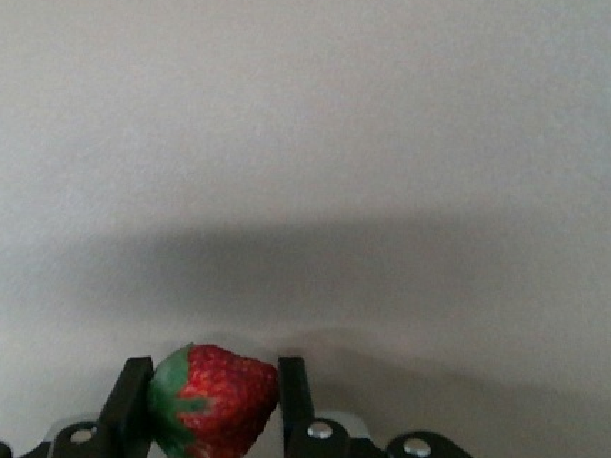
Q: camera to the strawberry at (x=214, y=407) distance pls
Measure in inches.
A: Approximately 5.5 inches.
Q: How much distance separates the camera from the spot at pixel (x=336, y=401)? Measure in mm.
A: Approximately 170 millimetres.
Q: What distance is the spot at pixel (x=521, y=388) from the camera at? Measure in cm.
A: Approximately 15.3 centimetres.
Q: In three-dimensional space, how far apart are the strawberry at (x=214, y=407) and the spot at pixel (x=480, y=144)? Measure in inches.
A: Approximately 3.8 inches.
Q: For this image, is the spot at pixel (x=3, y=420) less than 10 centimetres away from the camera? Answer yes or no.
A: No.
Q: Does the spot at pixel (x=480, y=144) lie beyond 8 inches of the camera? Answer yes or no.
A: No.
